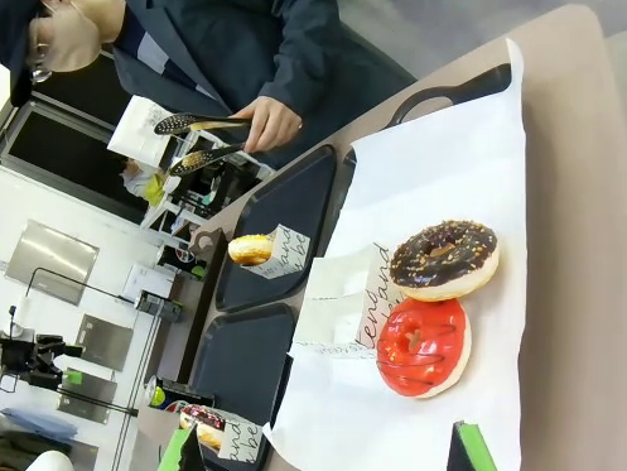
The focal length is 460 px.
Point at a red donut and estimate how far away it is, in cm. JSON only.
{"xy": [425, 341], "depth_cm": 36.0}
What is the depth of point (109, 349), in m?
4.081
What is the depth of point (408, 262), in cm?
38.7
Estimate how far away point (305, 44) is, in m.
0.636
